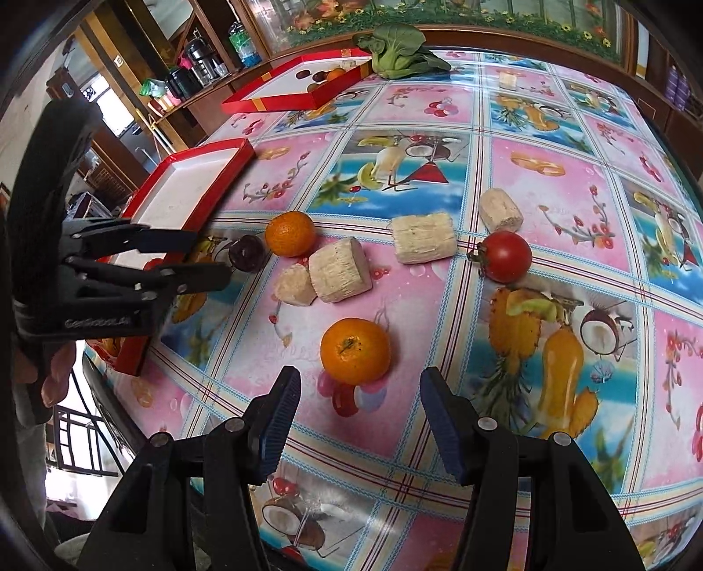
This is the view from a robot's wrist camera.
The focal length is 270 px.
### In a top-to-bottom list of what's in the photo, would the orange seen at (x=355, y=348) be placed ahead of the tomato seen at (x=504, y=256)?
no

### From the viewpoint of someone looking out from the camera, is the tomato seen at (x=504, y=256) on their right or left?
right

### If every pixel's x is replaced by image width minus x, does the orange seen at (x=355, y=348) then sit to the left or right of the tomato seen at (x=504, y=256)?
right

